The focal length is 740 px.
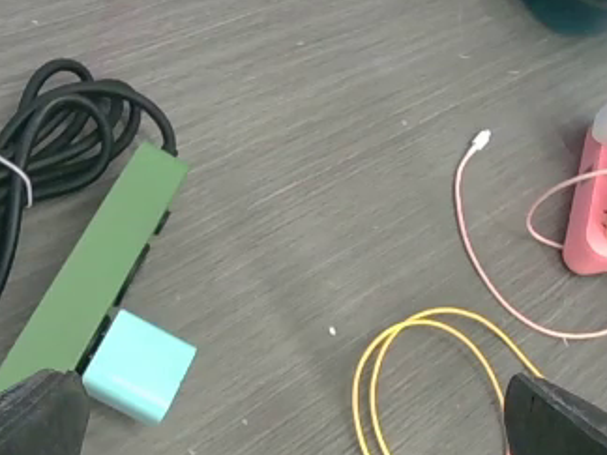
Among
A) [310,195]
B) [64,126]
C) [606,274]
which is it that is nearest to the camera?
[64,126]

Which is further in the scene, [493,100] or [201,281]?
[493,100]

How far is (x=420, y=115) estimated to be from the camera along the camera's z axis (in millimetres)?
545

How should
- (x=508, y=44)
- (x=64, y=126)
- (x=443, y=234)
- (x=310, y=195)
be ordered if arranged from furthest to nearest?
(x=508, y=44) > (x=443, y=234) > (x=310, y=195) > (x=64, y=126)

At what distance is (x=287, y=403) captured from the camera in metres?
0.413

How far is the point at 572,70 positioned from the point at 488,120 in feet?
0.407

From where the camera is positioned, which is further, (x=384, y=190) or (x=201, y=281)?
(x=384, y=190)

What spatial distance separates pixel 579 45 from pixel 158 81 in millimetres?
393

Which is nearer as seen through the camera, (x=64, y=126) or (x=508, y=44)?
(x=64, y=126)

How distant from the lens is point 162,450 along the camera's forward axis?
0.374m

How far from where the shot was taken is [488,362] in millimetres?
482

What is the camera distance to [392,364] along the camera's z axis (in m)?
0.452

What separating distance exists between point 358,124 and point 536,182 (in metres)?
0.155

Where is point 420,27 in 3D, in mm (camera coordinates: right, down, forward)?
(90, -153, 581)

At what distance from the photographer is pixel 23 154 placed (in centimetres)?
37.2

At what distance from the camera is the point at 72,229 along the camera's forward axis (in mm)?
402

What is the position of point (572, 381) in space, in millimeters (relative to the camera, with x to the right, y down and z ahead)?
(189, 108, 506)

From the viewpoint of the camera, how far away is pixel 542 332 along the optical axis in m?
0.512

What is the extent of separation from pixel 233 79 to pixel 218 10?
2.10 inches

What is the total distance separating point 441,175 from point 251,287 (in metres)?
0.176

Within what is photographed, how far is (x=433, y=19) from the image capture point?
0.591m

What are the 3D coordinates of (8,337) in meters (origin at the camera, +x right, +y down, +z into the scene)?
(-0.148, 0.056, 0.366)

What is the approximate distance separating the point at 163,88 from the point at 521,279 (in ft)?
0.909
